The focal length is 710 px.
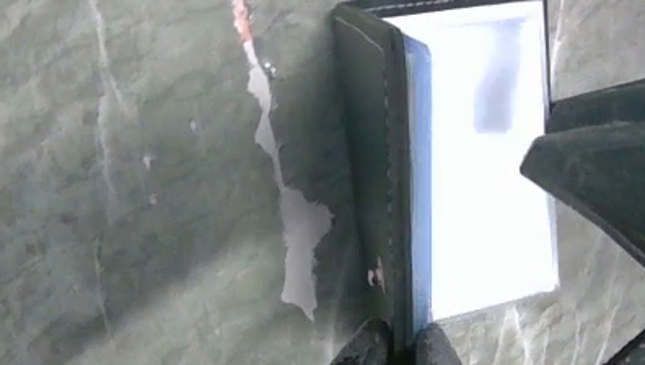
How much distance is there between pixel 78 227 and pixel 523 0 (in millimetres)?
132

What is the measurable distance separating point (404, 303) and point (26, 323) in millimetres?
83

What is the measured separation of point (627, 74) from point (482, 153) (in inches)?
4.54

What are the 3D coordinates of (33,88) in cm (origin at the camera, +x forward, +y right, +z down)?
(15.0, -5.6, -1.8)

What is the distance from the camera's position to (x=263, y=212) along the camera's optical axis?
0.612 ft

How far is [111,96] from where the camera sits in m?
0.159

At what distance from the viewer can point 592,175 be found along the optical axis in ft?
0.583

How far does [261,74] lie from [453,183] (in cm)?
6.2

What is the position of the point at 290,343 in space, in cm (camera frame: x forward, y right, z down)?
(19.9, -0.8, 4.5)

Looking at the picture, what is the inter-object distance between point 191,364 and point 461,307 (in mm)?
81

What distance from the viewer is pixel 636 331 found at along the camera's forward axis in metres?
0.325

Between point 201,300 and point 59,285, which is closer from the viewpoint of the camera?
point 59,285

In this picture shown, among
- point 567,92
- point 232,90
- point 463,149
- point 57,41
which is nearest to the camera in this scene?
point 57,41

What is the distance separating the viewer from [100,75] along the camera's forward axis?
0.158m

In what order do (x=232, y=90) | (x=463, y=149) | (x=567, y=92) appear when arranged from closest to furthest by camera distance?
(x=232, y=90) → (x=463, y=149) → (x=567, y=92)

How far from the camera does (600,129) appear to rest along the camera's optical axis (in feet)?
0.579

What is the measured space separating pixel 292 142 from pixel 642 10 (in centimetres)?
17.4

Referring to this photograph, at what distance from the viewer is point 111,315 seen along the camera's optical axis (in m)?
0.167

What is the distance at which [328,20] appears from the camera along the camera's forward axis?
18.8 cm

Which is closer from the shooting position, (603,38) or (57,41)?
(57,41)

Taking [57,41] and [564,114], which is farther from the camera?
[564,114]

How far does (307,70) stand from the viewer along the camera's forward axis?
18.7cm

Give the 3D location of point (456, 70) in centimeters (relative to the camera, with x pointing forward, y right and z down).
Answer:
(19.7, 3.8, -3.1)
